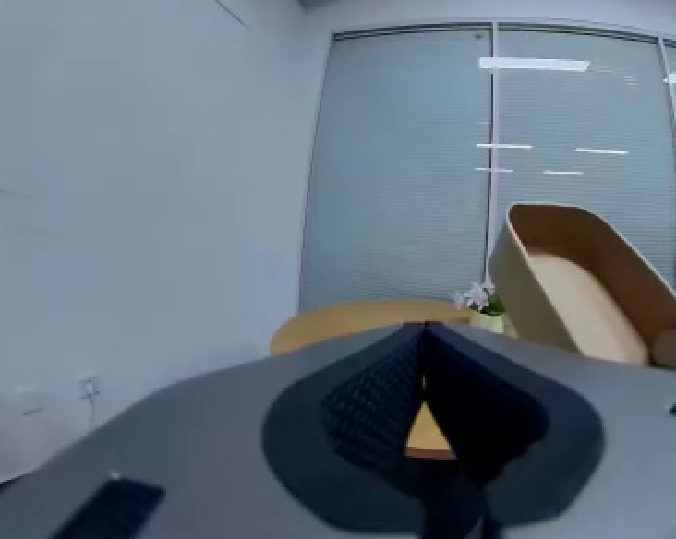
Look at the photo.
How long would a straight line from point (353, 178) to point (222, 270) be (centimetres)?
Roughly 80.7 cm.
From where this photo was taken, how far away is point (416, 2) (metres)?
Close to 1.117 m.
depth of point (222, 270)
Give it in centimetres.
It's about 137.6 cm away.
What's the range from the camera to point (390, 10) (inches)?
About 46.9 in from the camera.
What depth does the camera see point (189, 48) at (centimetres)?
94.3 cm, roughly.
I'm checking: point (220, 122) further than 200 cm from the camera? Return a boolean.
false
